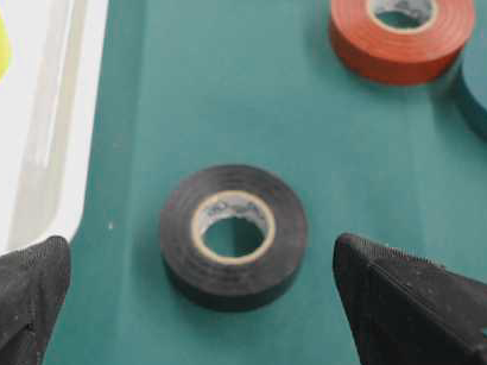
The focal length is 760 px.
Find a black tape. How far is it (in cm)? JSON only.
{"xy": [223, 287], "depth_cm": 32.1}
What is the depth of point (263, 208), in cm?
33.9
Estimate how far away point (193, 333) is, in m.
0.331
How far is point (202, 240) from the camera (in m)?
0.349
